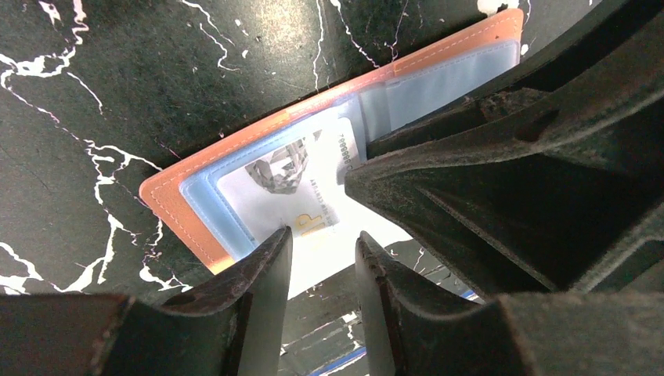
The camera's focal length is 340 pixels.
Tell me the depth offset from the spot at column 590, row 173 to the spot at column 487, row 120. -> 34 mm
Tell me the distance from the viewpoint to the spot at column 621, row 65. -> 56 mm
For this photo, is the spot at column 138, row 287 or the spot at column 77, row 204 closer to the camera? -> The spot at column 77, row 204
Need to know the nearer one: the spot at column 304, row 23 or the spot at column 564, row 195. -> The spot at column 564, row 195
In three-dimensional space, how far apart are the spot at column 304, row 23 and the spot at column 487, row 120? -> 65 mm
